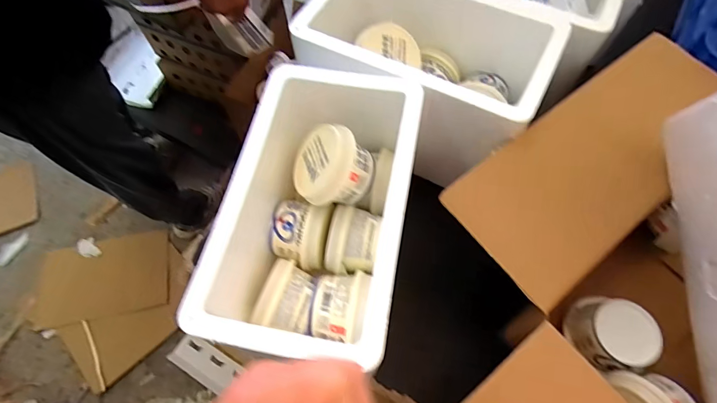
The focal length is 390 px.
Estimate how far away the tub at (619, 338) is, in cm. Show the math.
Edges: (563, 333), (662, 333)
Real span ≈ 11.1 cm
Span in pixels = 662 − 563 = 99 px
Distance = focal length × real span / span in pixels = 390 × 11.1 / 99 = 43.7 cm
